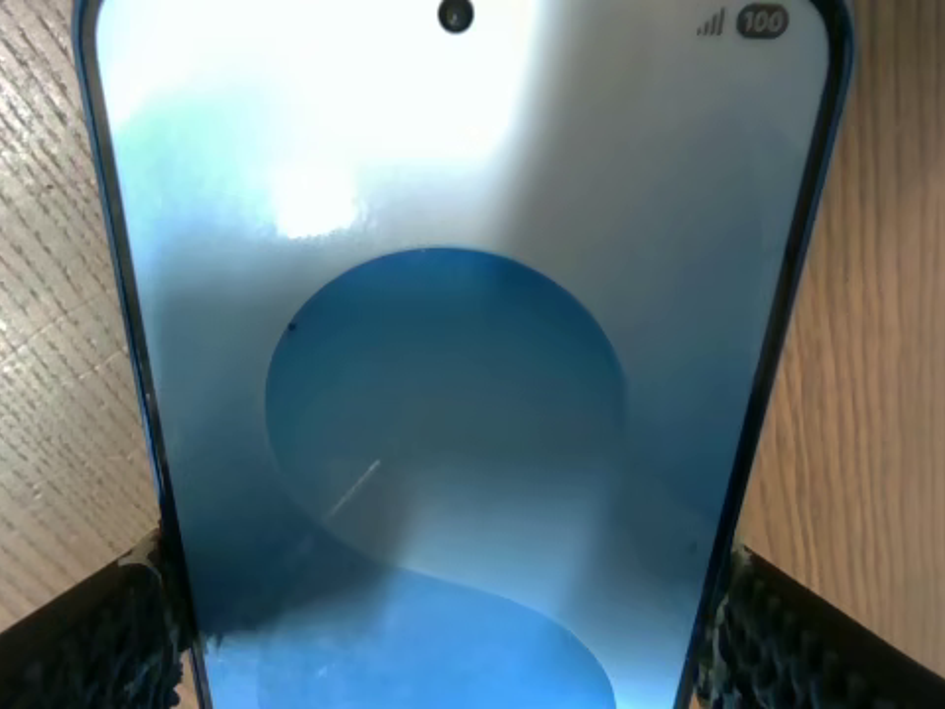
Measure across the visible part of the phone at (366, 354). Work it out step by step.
Actual span ≈ 7.7 cm
Endpoints: (132, 354), (778, 354)
Span in the image = 778 - 132 = 646 px
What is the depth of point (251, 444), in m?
0.082
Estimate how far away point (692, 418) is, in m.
0.077
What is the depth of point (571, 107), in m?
0.064
